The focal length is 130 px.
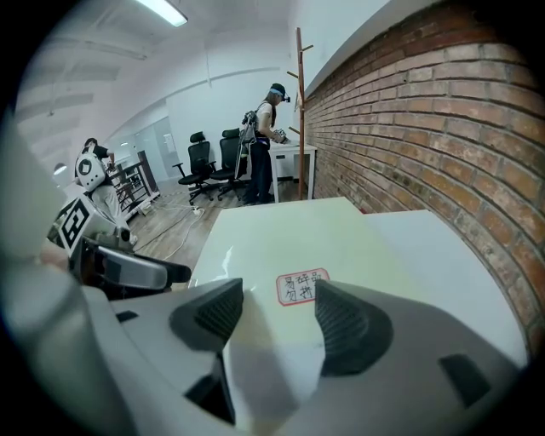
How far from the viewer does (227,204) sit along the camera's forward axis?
1.935m

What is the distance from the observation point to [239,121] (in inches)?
75.63

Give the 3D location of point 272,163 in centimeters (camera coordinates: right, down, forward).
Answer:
(-6.2, -66.5, 154.4)

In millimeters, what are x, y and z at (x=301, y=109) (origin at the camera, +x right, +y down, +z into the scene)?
(154, -665, 652)

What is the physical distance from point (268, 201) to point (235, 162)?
0.964 metres

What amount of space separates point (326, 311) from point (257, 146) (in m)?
1.576

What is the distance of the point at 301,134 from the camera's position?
79.8 cm

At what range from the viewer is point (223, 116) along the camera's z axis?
72.73 inches

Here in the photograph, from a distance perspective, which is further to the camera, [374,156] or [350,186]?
[350,186]

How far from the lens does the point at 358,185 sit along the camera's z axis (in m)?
0.701

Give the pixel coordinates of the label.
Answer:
(302, 288)

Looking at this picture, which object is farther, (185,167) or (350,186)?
(185,167)

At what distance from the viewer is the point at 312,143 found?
158.0 centimetres

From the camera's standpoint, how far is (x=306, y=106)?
1.586 metres

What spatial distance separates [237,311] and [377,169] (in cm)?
74.8

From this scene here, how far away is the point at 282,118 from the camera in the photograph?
1.900 m

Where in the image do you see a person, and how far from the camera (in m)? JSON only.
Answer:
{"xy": [264, 144], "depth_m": 1.360}

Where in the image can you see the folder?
[289, 242]

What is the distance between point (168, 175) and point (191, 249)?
314.3 centimetres

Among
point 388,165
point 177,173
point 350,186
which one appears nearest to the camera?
point 388,165
